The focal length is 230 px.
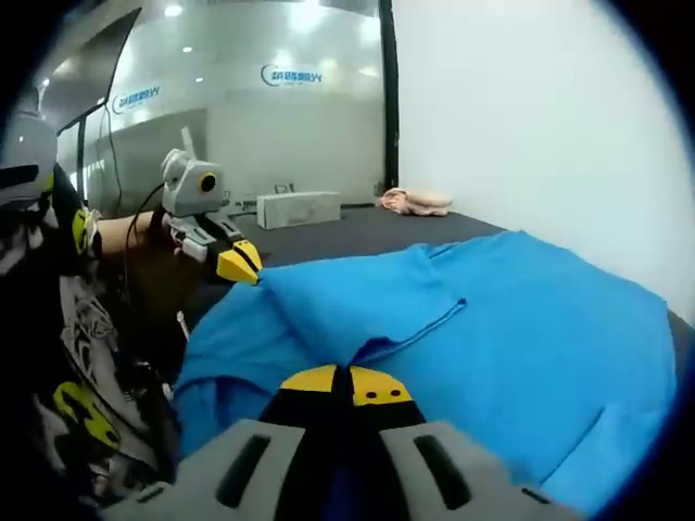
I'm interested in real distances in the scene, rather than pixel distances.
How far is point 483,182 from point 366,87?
651mm

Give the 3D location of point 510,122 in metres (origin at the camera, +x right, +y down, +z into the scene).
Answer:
(0.455, -0.381, 0.425)

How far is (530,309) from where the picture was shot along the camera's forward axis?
169mm

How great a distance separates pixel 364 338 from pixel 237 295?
0.383 feet

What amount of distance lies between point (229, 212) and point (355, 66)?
0.82 meters

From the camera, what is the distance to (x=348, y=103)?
799 mm

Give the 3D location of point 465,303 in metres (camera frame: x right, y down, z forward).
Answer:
(0.109, 0.040, 0.188)

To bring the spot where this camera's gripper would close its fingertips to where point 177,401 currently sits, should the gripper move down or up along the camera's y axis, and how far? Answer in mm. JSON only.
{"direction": "down", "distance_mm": 25}

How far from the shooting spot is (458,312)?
17.9 cm

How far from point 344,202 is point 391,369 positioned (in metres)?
0.91

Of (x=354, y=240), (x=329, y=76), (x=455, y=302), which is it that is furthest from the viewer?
(x=329, y=76)

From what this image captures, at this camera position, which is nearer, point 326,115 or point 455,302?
point 455,302

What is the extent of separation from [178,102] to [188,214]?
0.75 m

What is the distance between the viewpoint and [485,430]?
75 mm

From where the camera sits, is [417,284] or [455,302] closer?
[455,302]

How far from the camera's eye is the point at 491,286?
8.62 inches

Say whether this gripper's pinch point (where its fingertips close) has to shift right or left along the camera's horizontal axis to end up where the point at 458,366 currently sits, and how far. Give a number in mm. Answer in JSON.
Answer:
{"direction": "right", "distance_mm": 60}

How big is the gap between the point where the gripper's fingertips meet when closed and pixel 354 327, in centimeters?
2.6

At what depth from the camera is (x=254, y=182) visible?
79.5 cm

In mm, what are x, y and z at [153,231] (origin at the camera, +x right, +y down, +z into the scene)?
(-272, -40, 238)

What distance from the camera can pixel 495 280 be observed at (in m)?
0.23

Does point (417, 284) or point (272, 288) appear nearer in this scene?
point (272, 288)

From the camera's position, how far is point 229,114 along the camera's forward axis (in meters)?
0.65

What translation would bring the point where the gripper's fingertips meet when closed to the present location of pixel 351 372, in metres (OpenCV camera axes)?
(-0.009, 0.000, -0.026)

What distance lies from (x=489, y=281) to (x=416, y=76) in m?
0.91

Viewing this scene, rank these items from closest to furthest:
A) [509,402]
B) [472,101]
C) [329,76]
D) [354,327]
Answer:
[509,402] < [354,327] < [472,101] < [329,76]

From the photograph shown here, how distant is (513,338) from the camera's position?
5.39 inches
